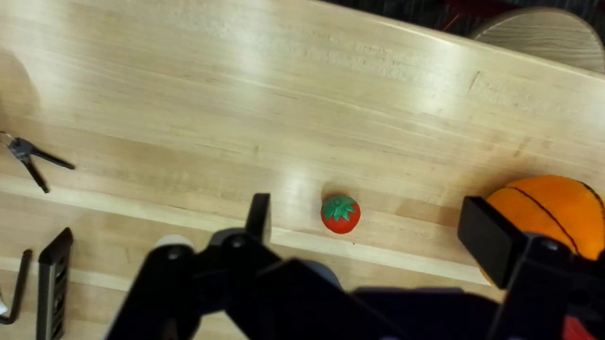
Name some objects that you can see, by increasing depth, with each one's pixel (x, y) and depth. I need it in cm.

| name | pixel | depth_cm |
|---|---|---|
| orange plush basketball | [566, 210] | 32.7 |
| red toy tomato | [340, 214] | 37.6 |
| round wooden stool | [554, 34] | 63.4 |

